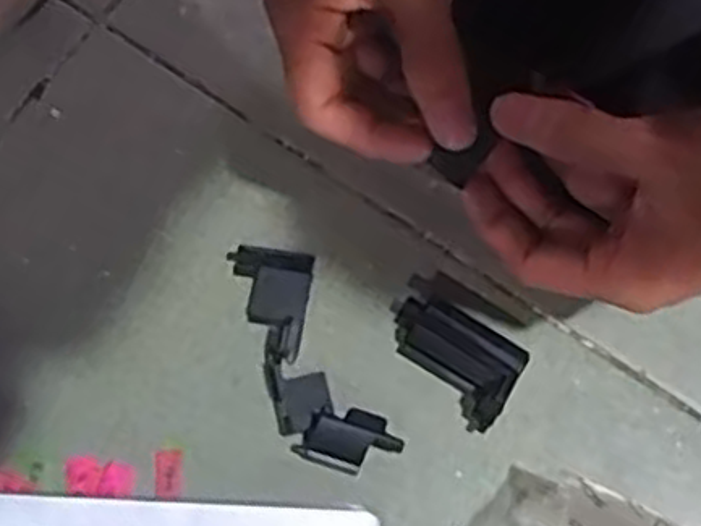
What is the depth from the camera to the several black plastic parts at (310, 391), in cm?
45.5
